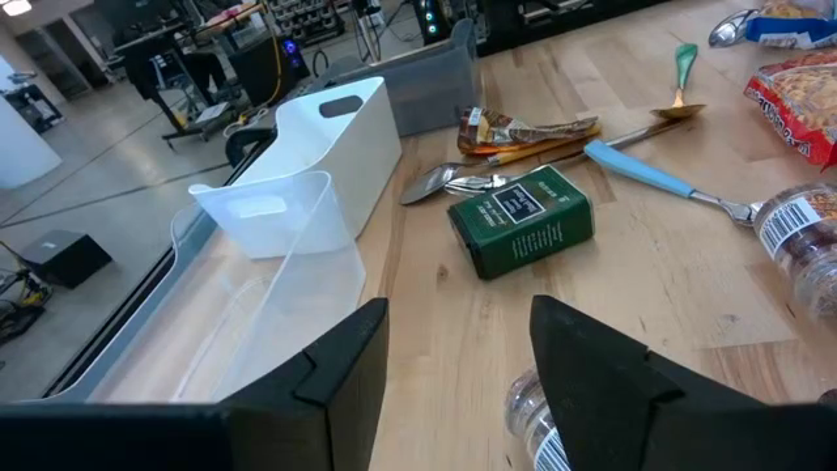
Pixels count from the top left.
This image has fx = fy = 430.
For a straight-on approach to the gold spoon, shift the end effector 20 cm right and 4 cm up.
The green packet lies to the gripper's right.
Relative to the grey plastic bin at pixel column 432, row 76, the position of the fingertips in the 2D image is lower.
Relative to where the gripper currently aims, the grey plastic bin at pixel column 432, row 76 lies 0 cm left and 7 cm up.
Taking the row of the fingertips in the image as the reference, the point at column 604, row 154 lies above it.
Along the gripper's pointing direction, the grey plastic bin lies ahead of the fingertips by 40 cm.
